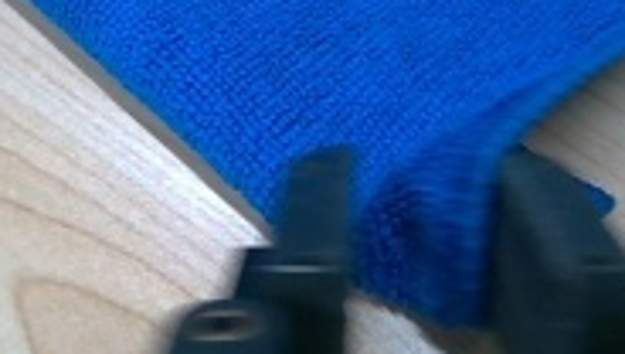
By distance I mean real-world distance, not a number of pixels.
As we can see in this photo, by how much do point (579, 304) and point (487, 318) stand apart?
0.029 meters

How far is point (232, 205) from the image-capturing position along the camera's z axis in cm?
12.1

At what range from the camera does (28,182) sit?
5.41 inches

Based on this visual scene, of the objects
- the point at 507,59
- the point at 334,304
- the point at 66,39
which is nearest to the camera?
the point at 334,304

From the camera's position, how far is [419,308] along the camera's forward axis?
0.099 metres

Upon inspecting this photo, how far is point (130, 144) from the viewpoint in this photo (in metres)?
0.137

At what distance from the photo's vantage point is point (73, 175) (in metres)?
0.137

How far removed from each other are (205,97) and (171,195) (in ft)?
0.069

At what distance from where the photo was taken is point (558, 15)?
0.121 m

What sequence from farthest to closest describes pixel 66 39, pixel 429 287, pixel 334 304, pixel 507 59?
pixel 66 39
pixel 507 59
pixel 429 287
pixel 334 304

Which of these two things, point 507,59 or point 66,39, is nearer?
point 507,59

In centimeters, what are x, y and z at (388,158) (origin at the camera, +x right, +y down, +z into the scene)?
(1.1, -0.3, 10.8)

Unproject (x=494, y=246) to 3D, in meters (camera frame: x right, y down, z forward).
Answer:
(0.022, 0.008, 0.089)

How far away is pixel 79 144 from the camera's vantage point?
0.457 feet

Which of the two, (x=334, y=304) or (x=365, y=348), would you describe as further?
(x=365, y=348)

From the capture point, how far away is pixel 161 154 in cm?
13.3

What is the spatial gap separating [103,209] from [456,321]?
0.216ft

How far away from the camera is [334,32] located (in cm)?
12.5

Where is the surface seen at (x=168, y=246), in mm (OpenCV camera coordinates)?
(-24, 12, 128)

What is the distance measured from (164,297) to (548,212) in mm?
69

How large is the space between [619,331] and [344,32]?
7.2cm
